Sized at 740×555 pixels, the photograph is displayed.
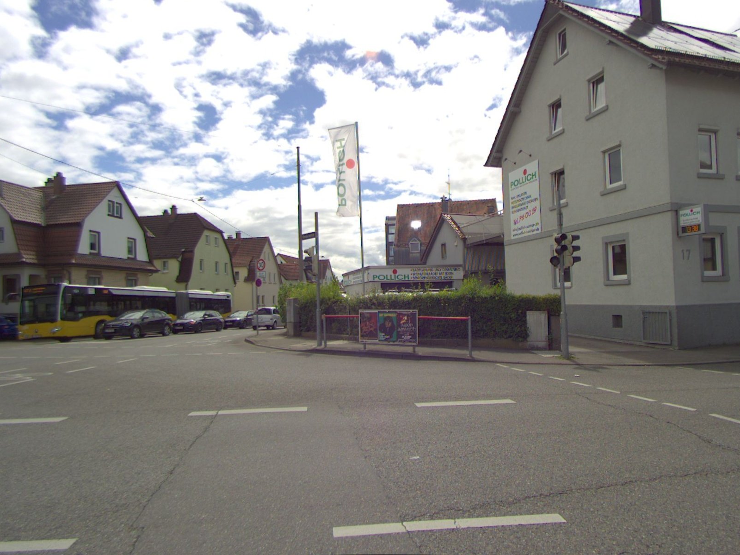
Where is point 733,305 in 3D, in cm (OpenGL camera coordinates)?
(1146, -85, -1392)

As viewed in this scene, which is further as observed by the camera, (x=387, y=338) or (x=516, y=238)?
(x=516, y=238)

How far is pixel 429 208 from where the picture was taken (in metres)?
55.3

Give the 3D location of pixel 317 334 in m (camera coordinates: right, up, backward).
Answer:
(-1.70, -1.79, -15.06)

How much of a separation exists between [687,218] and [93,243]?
117 feet

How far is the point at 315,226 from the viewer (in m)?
15.2

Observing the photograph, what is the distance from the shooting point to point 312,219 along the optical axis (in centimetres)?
1516

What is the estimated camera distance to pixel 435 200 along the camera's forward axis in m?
56.4

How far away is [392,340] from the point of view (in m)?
13.0

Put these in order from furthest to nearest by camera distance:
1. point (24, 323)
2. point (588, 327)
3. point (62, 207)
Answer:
point (62, 207) → point (24, 323) → point (588, 327)

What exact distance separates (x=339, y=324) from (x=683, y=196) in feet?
39.2

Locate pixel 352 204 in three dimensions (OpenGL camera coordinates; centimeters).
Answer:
(-98, 392, -2556)

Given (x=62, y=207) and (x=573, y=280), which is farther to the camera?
(x=62, y=207)

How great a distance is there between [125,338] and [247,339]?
676 cm

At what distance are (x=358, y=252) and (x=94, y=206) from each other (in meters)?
21.1

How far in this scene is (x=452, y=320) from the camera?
44.8 feet

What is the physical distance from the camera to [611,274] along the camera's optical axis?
15733 millimetres

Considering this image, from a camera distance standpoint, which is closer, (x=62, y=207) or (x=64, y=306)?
(x=64, y=306)

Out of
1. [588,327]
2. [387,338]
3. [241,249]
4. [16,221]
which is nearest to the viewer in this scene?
[387,338]

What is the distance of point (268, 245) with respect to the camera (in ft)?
214

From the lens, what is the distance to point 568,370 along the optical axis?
926 centimetres

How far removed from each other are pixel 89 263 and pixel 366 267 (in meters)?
21.0

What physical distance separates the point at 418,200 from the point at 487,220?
33.9 meters
